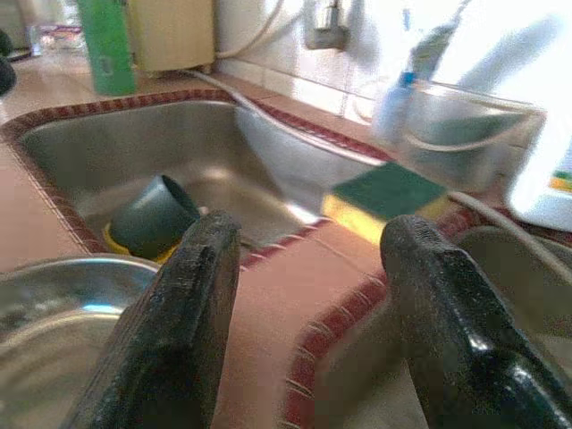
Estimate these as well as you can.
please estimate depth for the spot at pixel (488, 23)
0.380 m
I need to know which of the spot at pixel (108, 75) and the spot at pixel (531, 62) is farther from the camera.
the spot at pixel (108, 75)
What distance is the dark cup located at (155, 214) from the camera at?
0.414 m
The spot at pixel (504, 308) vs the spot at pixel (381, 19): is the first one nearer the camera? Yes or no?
yes
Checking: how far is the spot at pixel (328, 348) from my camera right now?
0.206 m
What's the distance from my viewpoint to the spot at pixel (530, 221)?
0.323 m
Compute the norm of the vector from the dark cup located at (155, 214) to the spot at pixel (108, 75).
0.266 m
